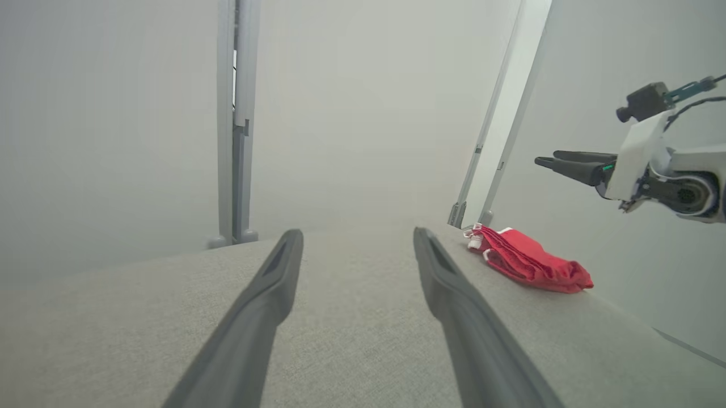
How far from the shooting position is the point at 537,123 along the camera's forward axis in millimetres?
998

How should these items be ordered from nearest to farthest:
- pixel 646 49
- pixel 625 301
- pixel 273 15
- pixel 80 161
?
pixel 80 161 < pixel 273 15 < pixel 646 49 < pixel 625 301

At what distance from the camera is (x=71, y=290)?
9.81 inches

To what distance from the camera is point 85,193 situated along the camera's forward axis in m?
0.443

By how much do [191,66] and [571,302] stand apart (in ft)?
2.344

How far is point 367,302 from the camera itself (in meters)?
0.298

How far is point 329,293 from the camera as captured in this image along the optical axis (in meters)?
0.301

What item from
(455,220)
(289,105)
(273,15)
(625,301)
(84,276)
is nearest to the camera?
(84,276)

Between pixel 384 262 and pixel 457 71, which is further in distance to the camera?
pixel 457 71

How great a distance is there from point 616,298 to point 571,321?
0.798 metres

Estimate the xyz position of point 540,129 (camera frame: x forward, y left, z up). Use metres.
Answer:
(0.992, -0.634, 0.320)

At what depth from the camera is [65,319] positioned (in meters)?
0.215

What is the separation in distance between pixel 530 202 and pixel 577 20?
614 mm

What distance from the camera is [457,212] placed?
4.328ft

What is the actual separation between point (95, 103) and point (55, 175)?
0.128 meters

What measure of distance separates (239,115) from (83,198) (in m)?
0.304

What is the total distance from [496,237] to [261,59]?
0.557 metres

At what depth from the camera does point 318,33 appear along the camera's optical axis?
599 mm

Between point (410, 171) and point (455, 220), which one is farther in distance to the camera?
point (455, 220)

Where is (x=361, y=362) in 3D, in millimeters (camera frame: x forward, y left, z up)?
(226, 2, -117)

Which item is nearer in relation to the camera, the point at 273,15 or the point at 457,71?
the point at 273,15

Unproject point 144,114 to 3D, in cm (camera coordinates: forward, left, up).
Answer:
(46.0, 37.3, 17.6)

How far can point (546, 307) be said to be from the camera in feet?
1.175
